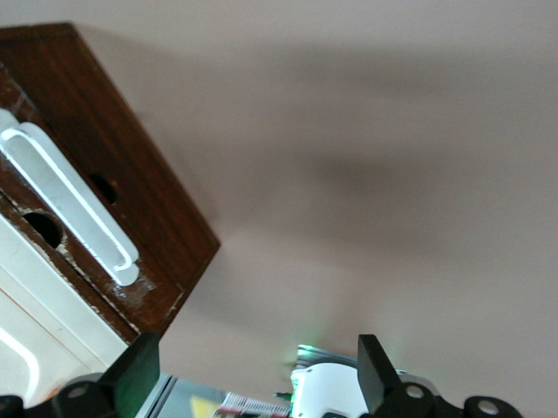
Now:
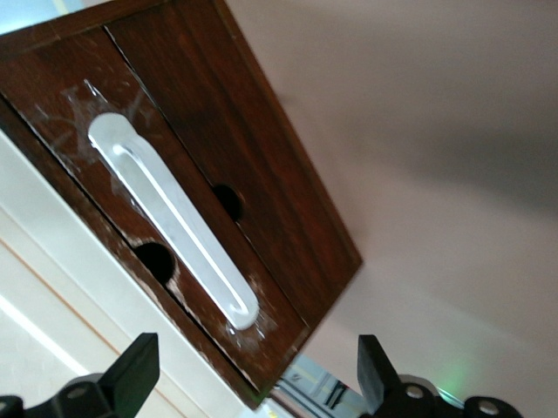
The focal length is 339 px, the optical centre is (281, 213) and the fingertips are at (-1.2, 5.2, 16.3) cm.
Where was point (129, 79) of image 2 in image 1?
[11, 86]
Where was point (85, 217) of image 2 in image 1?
out of view
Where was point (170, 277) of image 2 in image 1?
[59, 243]
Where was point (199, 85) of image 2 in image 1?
[70, 99]
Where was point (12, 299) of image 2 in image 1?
out of view
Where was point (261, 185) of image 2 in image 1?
[129, 177]
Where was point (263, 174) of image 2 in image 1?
[131, 169]
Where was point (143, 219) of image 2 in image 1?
[32, 193]
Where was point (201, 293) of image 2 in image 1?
[88, 255]
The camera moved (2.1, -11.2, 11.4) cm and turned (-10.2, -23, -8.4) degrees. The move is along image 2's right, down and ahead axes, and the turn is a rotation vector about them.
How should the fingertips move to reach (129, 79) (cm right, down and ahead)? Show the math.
Match in image 1: (11, 86)
Lens distortion: small
Without the rotation = (11, 86) rotated by (10.2, 23, 8.4) degrees = (195, 18)
Disparity in x = 195 - 129 = 66 px
Pixels from centre = 195 - 281 = -86 px
Depth = (focal length * move right - pixels from centre * move ahead) / disparity = (339 * 2.1 - (-86) * 11.4) / 66 = (711.9 - (-980.4)) / 66 = 1692.3 / 66 = 25.6 cm
Right of the camera = (x - centre x) * depth / focal length = (129 - 281) * 25.6 / 339 = -11.5 cm
Down from the camera = (y - centre y) * depth / focal length = (79 - 213) * 25.6 / 339 = -10.1 cm
From the fingertips = (right, down, depth) - fingertips = (-11.5, -10.1, 25.6) - (-1.2, 5.2, 16.3) = (-10.3, -15.3, 9.3) cm
Would closing now pinch that exact spot? no
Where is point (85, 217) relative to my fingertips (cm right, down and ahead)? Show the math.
Match in image 1: out of view, so can't triangulate
Depth by eye ~ 23.4 cm
Right of the camera ~ -13.7 cm
Down from the camera ~ 0.3 cm
From the fingertips = (right, down, depth) - fingertips = (-13.7, 0.3, 23.4) - (-1.2, 5.2, 16.3) = (-12.5, -4.9, 7.1) cm
Would closing now pinch that exact spot? no
